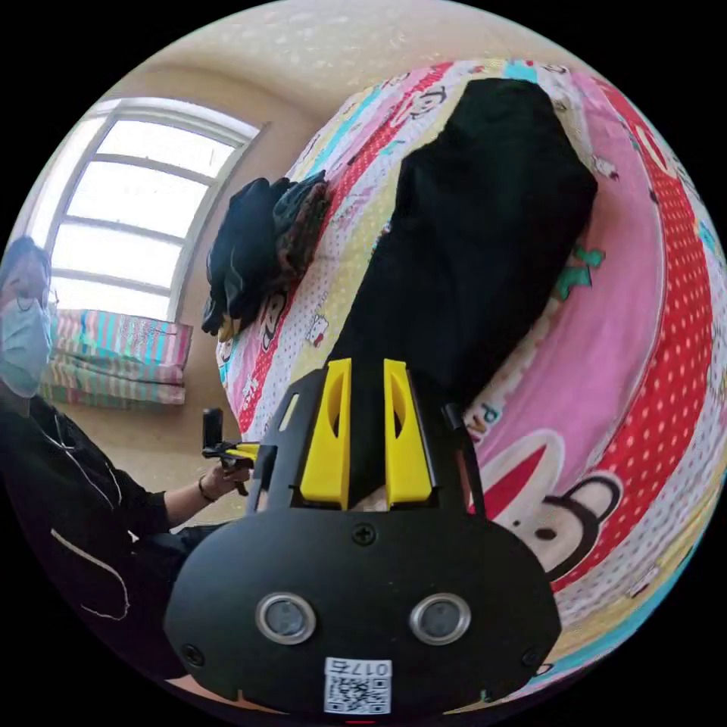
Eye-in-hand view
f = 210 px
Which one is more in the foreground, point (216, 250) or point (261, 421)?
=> point (216, 250)
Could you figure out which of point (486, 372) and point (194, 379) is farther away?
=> point (194, 379)
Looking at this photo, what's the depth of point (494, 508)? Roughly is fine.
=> approx. 14 cm
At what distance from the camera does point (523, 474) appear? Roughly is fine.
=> approx. 13 cm
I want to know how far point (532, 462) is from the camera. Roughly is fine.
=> approx. 13 cm
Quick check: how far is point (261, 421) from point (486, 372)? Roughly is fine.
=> approx. 45 cm
